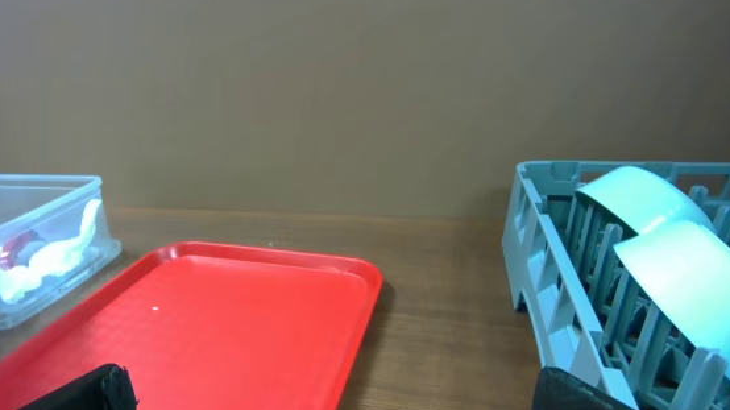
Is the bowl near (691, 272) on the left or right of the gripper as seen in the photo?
right
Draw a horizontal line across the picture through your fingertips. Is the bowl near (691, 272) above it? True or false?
true
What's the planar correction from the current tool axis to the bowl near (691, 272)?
right: 21.6 cm, down: 5.8 cm
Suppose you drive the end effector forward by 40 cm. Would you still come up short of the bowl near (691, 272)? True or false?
false
